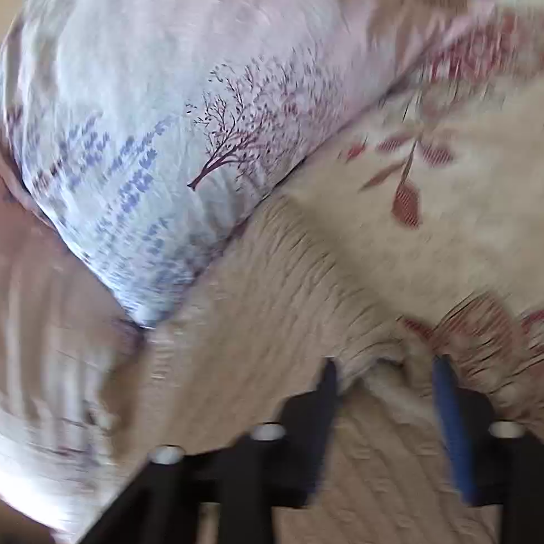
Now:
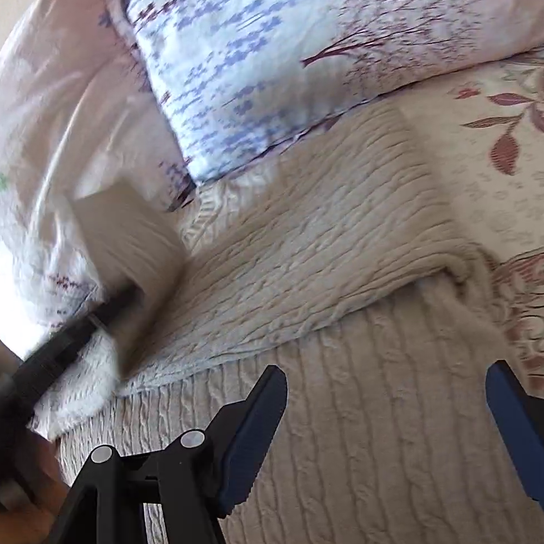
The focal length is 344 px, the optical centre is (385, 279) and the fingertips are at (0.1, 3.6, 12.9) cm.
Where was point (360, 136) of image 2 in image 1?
[265, 244]
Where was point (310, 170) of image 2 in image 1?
[235, 291]
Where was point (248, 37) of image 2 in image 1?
[134, 178]
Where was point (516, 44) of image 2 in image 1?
[385, 79]
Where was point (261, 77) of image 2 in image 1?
[160, 214]
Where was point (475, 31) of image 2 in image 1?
[339, 85]
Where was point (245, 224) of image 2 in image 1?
[199, 360]
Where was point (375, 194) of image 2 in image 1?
[295, 302]
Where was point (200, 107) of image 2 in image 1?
[119, 260]
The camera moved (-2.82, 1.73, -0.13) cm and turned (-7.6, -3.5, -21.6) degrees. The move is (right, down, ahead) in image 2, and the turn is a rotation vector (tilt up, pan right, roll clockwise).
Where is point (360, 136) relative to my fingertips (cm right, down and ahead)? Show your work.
Same point in image 1: (265, 244)
Lens distortion: too large to triangulate
Estimated depth: about 20.1 cm
Right of the camera: about -1.6 cm
Down from the camera: about -8.9 cm
Offset = (right, down, depth) - fingertips = (-1.6, -8.9, 20.1) - (0.1, 3.6, 12.9) = (-1.7, -12.5, 7.2) cm
Is that point where the fingertips would close? no
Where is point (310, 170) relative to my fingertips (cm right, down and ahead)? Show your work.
Same point in image 1: (235, 291)
Lens distortion: too large to triangulate
Estimated depth: about 21.9 cm
Right of the camera: about -5.0 cm
Down from the camera: about -7.3 cm
Offset = (right, down, depth) - fingertips = (-5.0, -7.3, 21.9) - (0.1, 3.6, 12.9) = (-5.1, -10.9, 9.0) cm
Is that point where the fingertips would close? no
